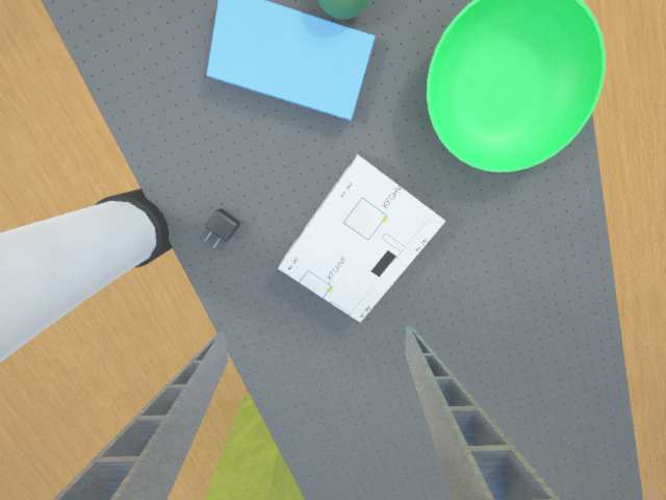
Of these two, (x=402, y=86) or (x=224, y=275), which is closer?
(x=402, y=86)

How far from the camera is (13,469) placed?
1706 millimetres

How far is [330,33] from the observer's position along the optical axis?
0.339m

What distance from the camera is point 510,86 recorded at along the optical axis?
364 mm

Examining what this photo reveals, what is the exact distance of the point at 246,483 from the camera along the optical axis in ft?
3.553

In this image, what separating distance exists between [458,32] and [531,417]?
20.07 inches

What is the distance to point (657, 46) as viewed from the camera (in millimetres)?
1063

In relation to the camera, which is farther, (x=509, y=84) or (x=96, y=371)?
(x=96, y=371)

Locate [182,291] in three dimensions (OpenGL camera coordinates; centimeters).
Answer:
(-59.8, -16.4, -137.3)

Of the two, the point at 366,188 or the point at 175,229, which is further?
the point at 175,229

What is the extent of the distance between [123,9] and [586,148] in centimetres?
51.8

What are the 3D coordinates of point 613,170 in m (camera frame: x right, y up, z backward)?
(0.959, 0.272, -1.180)

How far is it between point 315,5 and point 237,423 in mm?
1422

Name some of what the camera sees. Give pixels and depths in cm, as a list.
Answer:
- box (360, 240): 38.9 cm
- bowl (515, 80): 36.2 cm
- charger (222, 225): 40.7 cm

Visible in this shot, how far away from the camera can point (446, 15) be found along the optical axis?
34.9 centimetres

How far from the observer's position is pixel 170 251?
4.340ft

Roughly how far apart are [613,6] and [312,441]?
4.706 ft

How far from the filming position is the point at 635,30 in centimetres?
105.2
